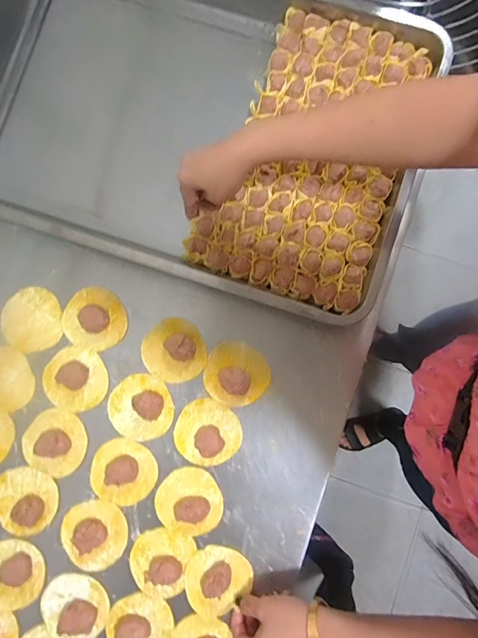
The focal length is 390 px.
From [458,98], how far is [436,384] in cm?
25.7

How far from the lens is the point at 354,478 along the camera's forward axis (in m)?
1.22

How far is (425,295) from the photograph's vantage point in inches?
51.75

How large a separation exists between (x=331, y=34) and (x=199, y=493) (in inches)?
23.34

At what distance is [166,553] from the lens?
0.49 metres

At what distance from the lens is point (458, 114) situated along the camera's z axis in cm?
29.1

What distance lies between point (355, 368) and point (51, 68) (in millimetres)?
673

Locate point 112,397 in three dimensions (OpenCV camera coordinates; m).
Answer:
(-0.158, 0.103, 0.520)

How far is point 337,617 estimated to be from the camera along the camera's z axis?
0.38m

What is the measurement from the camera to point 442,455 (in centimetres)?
36.9

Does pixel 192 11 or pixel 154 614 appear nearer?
pixel 154 614

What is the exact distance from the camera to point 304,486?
1.570 feet

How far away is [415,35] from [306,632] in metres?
0.69

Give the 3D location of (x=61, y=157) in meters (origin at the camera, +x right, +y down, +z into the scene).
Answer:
(-0.324, -0.296, 0.783)

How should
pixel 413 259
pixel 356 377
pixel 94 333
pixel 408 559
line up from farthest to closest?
pixel 413 259 > pixel 408 559 > pixel 94 333 > pixel 356 377

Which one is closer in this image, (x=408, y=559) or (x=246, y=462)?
(x=246, y=462)

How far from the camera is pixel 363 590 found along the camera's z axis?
1097mm

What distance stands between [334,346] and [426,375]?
0.12m

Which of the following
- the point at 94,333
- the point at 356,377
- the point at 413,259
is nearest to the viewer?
the point at 356,377

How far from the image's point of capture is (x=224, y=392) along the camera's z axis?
49.7 cm

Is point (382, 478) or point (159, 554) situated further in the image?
point (382, 478)

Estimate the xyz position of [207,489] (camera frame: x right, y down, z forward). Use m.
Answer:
(-0.037, 0.215, 0.493)

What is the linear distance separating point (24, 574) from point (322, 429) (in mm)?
409
